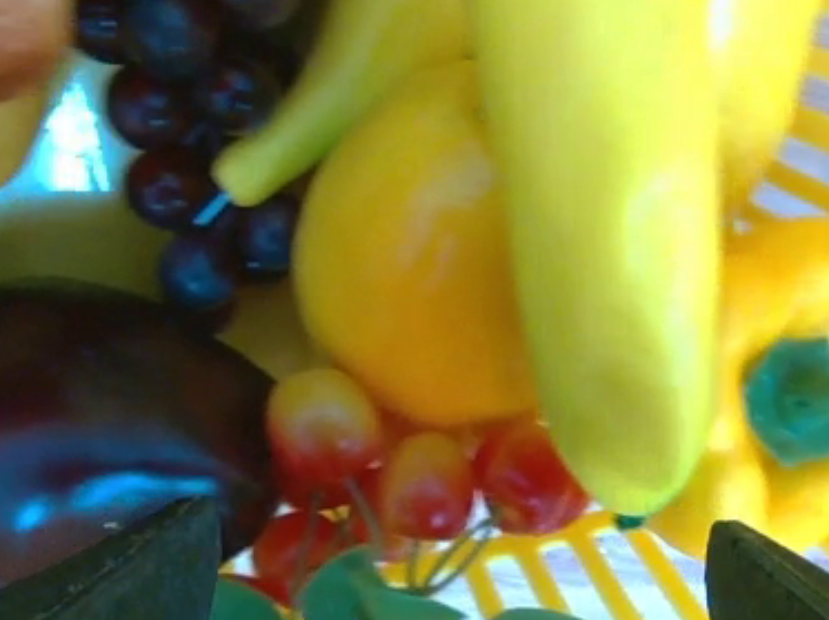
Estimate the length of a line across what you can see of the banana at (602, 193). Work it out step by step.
True size ≈ 3.3 cm
Edge pixels: (507, 193), (718, 193)
Size in the image = 718 - 507 = 211 px
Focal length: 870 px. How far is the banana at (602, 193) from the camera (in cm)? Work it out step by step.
Distance from the camera = focal length · true size / size in the image = 870 · 3.3 / 211 = 13.6 cm
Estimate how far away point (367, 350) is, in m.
0.181
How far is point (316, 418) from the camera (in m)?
0.182
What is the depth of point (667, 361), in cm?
14.3
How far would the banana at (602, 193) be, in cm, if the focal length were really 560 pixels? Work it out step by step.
Distance from the camera = focal length · true size / size in the image = 560 · 3.3 / 211 = 8.8 cm
